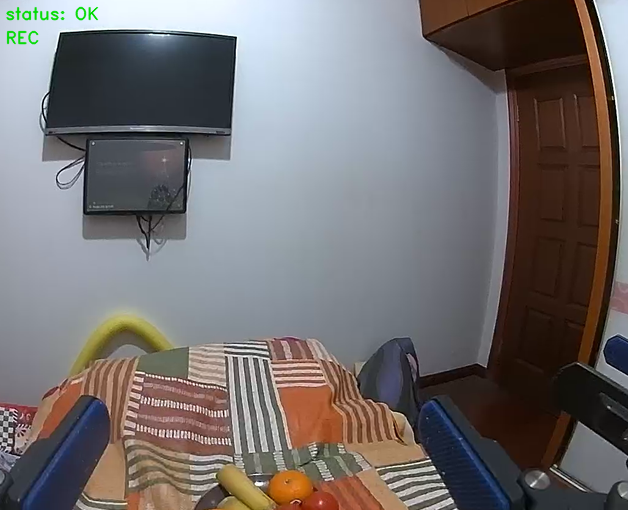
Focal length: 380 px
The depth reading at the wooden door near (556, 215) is 1.8 m.
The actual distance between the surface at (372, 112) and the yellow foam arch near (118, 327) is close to 1.5 m.
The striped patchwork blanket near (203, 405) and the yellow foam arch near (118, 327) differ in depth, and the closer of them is the striped patchwork blanket.
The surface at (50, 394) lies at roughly 0.7 m from the camera.
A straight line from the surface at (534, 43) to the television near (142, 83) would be 2.0 m long.
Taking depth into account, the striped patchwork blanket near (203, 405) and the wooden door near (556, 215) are 2.1 m apart.
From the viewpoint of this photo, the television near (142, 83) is 1.2 m away.
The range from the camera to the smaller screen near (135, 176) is 1.2 m.
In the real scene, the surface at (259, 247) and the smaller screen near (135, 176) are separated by 0.6 m, point to point.
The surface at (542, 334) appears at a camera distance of 1.9 m.
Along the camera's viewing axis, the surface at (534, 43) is 1.6 m out.
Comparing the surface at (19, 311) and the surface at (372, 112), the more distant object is the surface at (372, 112).
